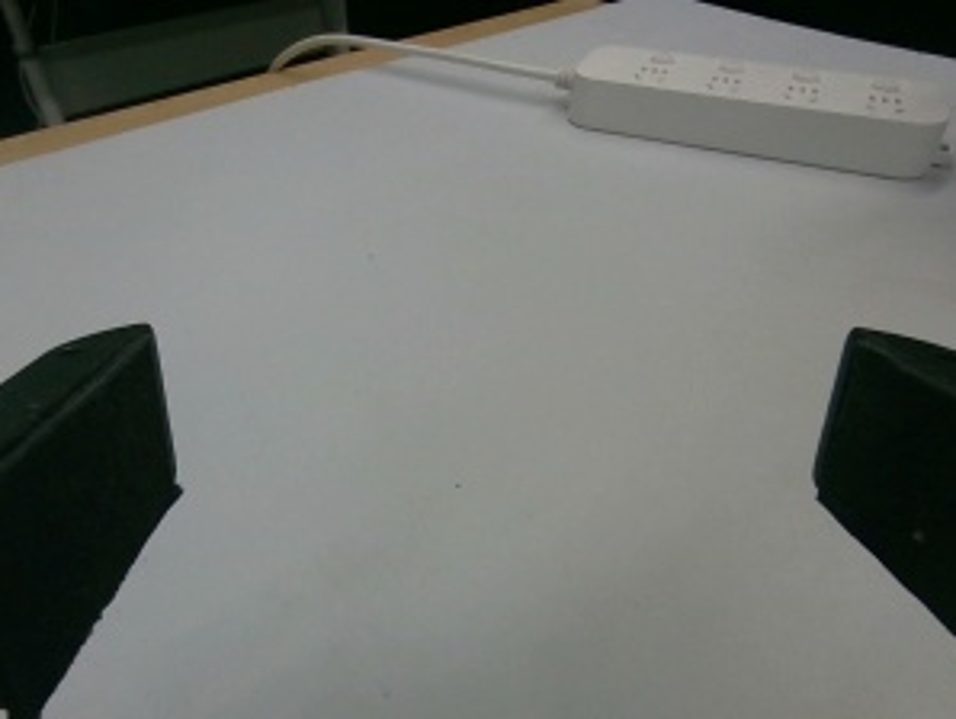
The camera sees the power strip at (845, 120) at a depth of 36.8 cm.
